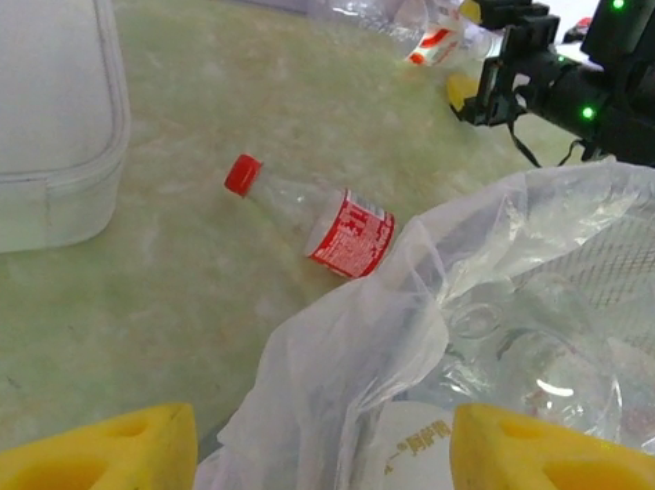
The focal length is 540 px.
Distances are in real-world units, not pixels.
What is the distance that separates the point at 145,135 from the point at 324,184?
15.6cm

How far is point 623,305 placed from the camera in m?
0.201

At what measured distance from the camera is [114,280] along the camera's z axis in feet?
1.221

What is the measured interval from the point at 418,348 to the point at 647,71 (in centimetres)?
38.6

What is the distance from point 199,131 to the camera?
0.448m

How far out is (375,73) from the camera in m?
0.568

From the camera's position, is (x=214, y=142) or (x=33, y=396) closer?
(x=33, y=396)

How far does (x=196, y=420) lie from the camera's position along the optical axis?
36.2cm

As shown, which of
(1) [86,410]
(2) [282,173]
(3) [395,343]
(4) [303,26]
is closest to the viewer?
(3) [395,343]

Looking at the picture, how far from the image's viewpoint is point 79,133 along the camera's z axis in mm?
306

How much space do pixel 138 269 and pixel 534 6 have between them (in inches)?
16.85

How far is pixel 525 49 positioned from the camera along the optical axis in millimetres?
495

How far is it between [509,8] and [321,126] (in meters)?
0.204

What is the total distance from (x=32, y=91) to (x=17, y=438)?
20.1cm

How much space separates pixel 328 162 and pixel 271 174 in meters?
0.066

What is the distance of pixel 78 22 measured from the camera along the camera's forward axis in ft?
1.086

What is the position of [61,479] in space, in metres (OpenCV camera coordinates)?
(-0.035, 0.031, 0.071)

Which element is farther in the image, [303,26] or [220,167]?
[303,26]

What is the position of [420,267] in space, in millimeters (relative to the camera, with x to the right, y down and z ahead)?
(22, 5, 128)

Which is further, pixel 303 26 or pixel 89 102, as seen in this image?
pixel 303 26

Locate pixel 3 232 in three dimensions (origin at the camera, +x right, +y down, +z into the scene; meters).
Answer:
(-0.194, -0.007, 0.318)

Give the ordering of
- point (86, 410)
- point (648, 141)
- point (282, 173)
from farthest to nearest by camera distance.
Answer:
point (282, 173)
point (648, 141)
point (86, 410)

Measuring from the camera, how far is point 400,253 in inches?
5.15
